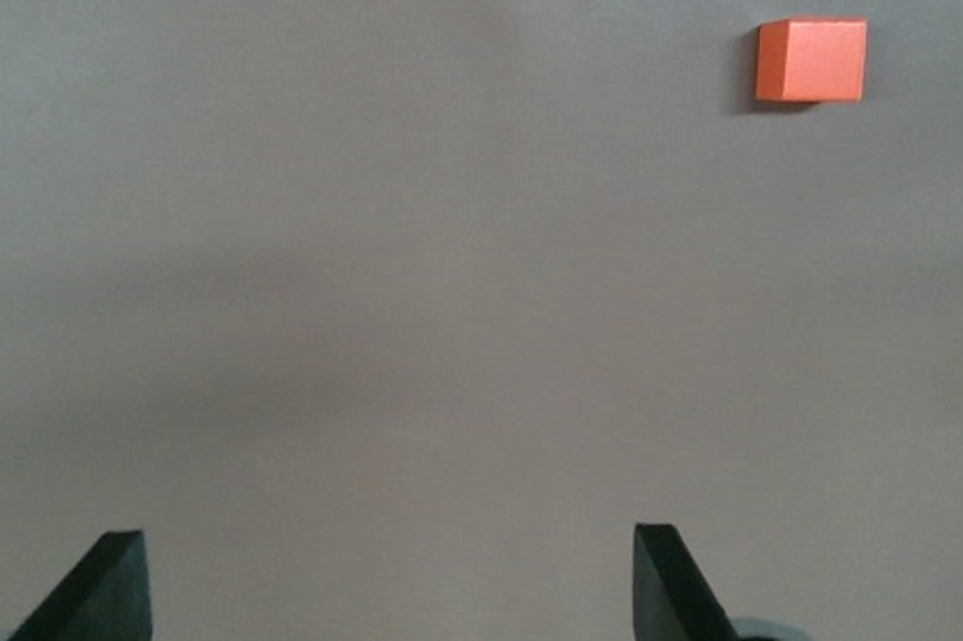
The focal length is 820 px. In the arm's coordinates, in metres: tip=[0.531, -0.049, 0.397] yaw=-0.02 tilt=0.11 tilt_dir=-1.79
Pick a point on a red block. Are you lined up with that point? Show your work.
Red block: pixel (809, 53)
Going straight down, the gripper lands at: (444, 209)
Error right in the image: about 0.223 m
Error up in the image: about 0.099 m
Image right, in the arm's axes = (cos(yaw), sin(yaw)) = (cos(-0.02), sin(-0.02)) = (1.000, -0.020)
Image up, in the arm's axes = (-sin(yaw), cos(yaw)) = (0.020, 1.000)
Move = error right * image right + error up * image up = 0.223 * (1.000, -0.020) + 0.099 * (0.020, 1.000) = (0.225, 0.095) m
Target = tip + move = (0.531, -0.049) + (0.225, 0.095) = (0.756, 0.046) m
Distance to move = sqrt(0.225^2 + 0.095^2) = 0.244 m
Lined up (within 0.02 m)? 0.244 >= 0.02, so no
